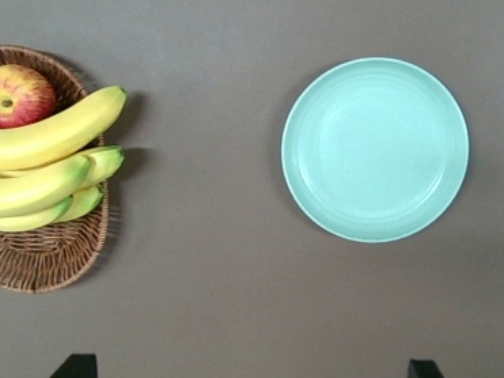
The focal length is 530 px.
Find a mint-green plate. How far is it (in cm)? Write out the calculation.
Location: (374, 135)
Endpoints: (281, 149), (468, 149)
Size in pixels = 468 - 281 = 187 px
Actual size ~ 19.8 cm
Depth = focal length * actual size / size in pixels = 530 * 19.8 / 187 = 56.1 cm
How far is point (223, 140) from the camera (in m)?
0.596
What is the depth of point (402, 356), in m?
0.630
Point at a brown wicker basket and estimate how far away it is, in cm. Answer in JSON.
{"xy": [42, 259], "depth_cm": 62.3}
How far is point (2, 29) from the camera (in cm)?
58.8
